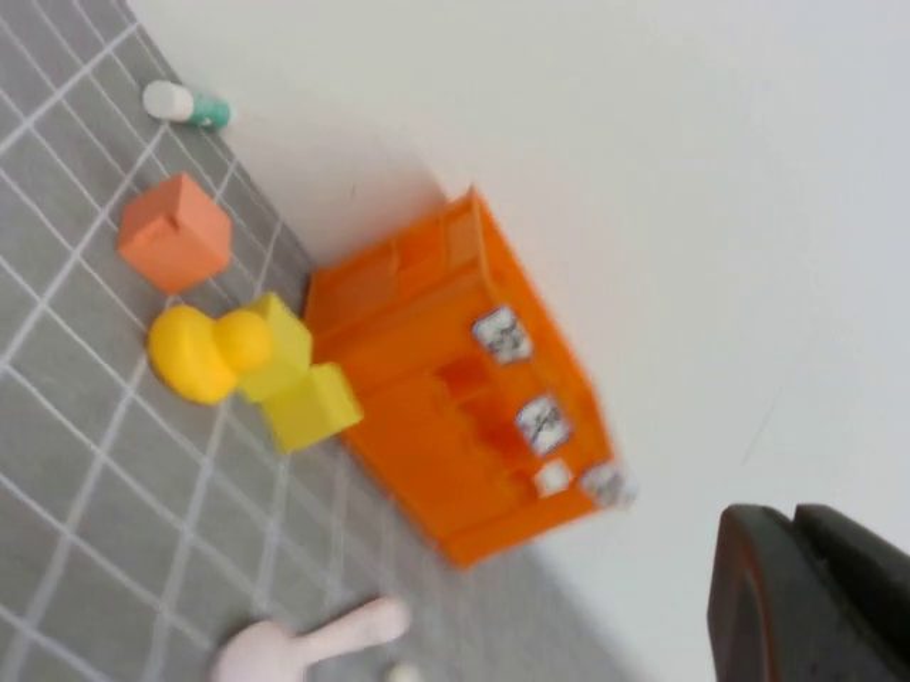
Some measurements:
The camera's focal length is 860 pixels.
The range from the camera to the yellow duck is 0.389 meters.
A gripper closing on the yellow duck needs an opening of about 0.052 meters.
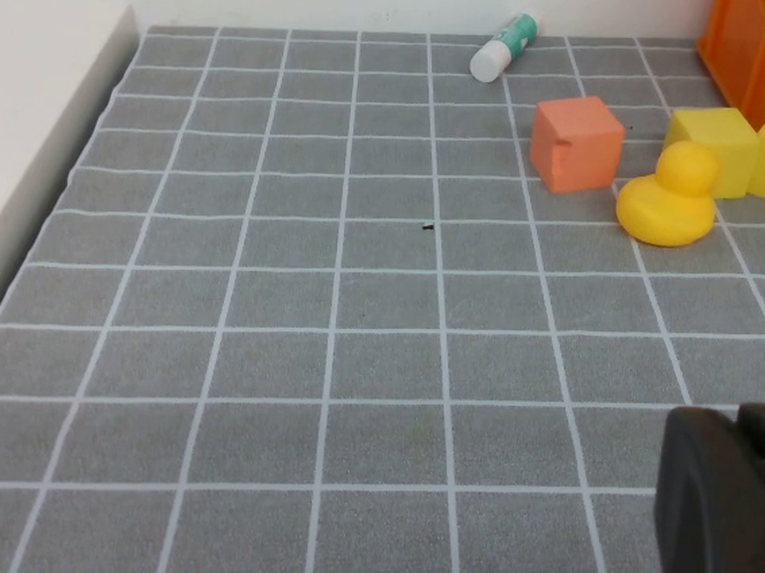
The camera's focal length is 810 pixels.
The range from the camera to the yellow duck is 0.404 meters.
